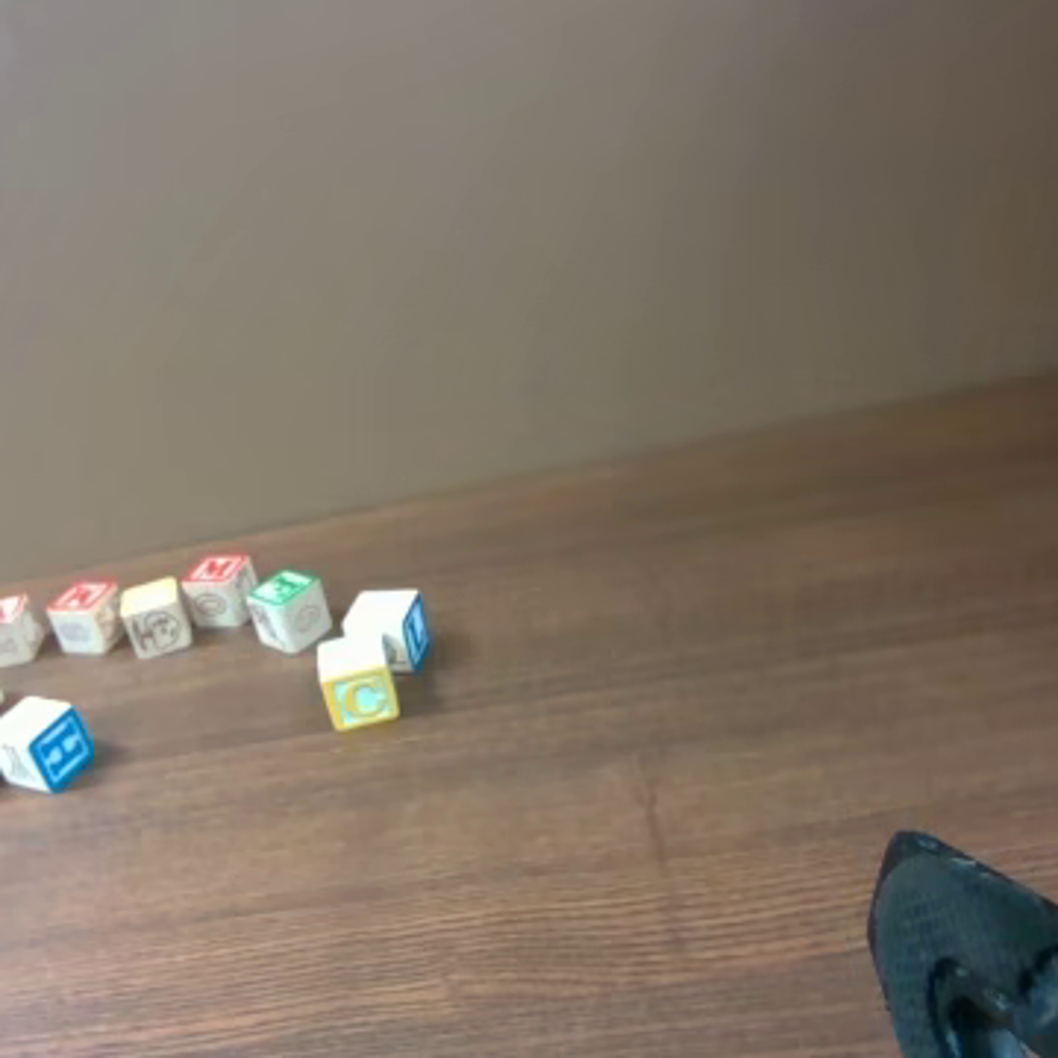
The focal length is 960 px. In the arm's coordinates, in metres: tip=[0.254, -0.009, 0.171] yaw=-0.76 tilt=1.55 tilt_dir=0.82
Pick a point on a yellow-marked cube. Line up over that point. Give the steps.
Yellow-marked cube: pixel (354, 671)
Spot straight below the gripper: below the picture
Gap right in the picture ~ -0.062 m
Gap up in the picture ~ 0.278 m
Picture right, in the arm's axes = (cos(yaw), sin(yaw)) = (cos(-0.76), sin(-0.76)) = (0.725, -0.689)
Picture up, in the arm's axes = (-sin(yaw), cos(yaw)) = (0.689, 0.725)
Move = gap right * picture right + gap up * picture up = -0.062 * (0.725, -0.689) + 0.278 * (0.689, 0.725) = (0.147, 0.244) m
New position = tip + move = (0.254, -0.009) + (0.147, 0.244) = (0.401, 0.235) m
Length of the move = sqrt(0.147**2 + 0.244**2) = 0.285 m
Already lined up (within 0.02 m)? 0.285 >= 0.02, so no
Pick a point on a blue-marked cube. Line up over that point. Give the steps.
Blue-marked cube: pixel (42, 745)
Spot straight below the gripper: below the picture
Gap right in the picture ~ -0.205 m
Gap up in the picture ~ 0.268 m
Picture right, in the arm's axes = (cos(yaw), sin(yaw)) = (cos(-0.76), sin(-0.76)) = (0.725, -0.689)
Picture up, in the arm's axes = (-sin(yaw), cos(yaw)) = (0.689, 0.725)
Move = gap right * picture right + gap up * picture up = -0.205 * (0.725, -0.689) + 0.268 * (0.689, 0.725) = (0.036, 0.336) m
New position = tip + move = (0.254, -0.009) + (0.036, 0.336) = (0.290, 0.327) m
Length of the move = sqrt(0.036**2 + 0.336**2) = 0.338 m
Already lined up (within 0.02 m)? 0.338 >= 0.02, so no
